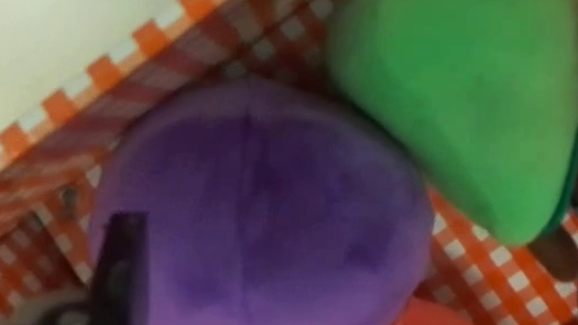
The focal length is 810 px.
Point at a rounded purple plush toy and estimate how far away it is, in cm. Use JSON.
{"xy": [277, 193], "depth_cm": 18.5}
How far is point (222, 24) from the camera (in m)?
0.166
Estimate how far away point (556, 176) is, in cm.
19.5
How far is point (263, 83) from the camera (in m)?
0.208
